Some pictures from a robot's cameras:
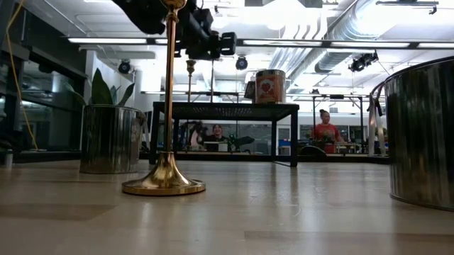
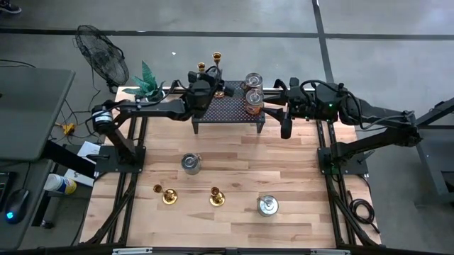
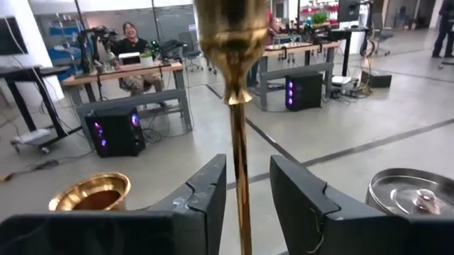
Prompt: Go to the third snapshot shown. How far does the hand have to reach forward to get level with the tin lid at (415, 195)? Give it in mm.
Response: Estimated 59 mm.

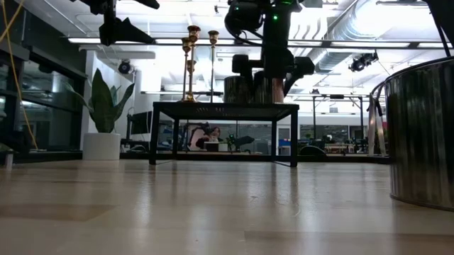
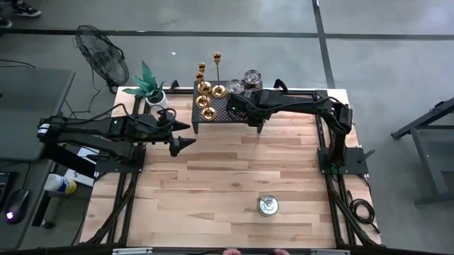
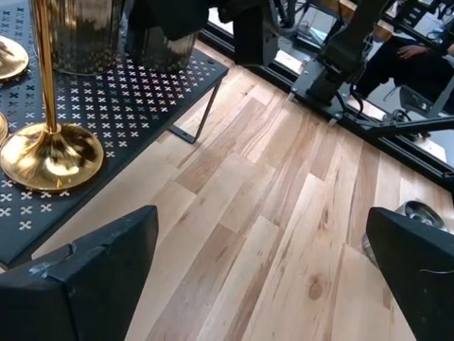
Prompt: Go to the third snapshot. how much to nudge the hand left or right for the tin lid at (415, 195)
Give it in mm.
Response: Roughly 141 mm to the right.

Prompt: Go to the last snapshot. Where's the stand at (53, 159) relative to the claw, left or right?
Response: That's left.

